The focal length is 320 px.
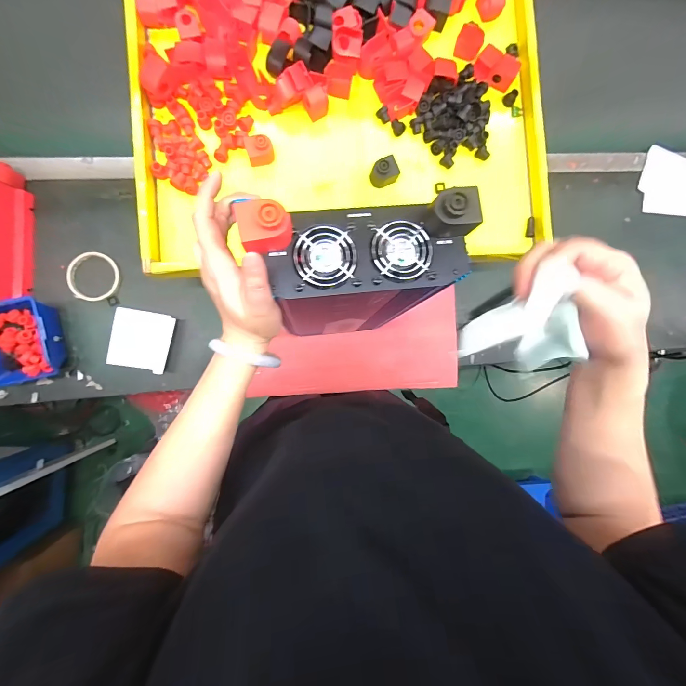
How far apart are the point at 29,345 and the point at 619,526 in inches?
32.50

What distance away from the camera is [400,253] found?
0.28 meters

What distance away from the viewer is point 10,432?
111.9 cm

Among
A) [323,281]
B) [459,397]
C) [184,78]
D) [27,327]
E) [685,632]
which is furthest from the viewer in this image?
[459,397]

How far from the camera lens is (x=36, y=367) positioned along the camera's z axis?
533 mm

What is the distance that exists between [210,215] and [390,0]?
1.626 ft

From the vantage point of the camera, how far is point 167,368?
1.931 feet

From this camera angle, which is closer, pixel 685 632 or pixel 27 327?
pixel 685 632

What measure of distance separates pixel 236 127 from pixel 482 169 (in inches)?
15.45

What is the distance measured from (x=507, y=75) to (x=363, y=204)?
0.30 metres

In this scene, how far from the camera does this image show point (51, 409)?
1160 millimetres

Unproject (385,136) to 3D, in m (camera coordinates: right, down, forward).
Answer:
(0.069, -0.334, 0.515)

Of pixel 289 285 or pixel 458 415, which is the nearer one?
pixel 289 285

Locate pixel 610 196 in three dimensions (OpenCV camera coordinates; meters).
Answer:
(0.539, -0.296, 0.641)

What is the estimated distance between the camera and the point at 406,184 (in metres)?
0.51

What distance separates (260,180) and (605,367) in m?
0.51

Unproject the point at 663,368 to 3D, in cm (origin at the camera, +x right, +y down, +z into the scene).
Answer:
(136.8, 10.8, 135.6)

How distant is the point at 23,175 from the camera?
54.3 centimetres

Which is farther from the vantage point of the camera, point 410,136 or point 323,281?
point 410,136

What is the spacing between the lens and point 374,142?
1.709 ft

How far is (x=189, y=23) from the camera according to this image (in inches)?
17.75

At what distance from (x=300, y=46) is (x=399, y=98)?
0.524ft

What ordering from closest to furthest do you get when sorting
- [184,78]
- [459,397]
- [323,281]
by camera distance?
[323,281] < [184,78] < [459,397]
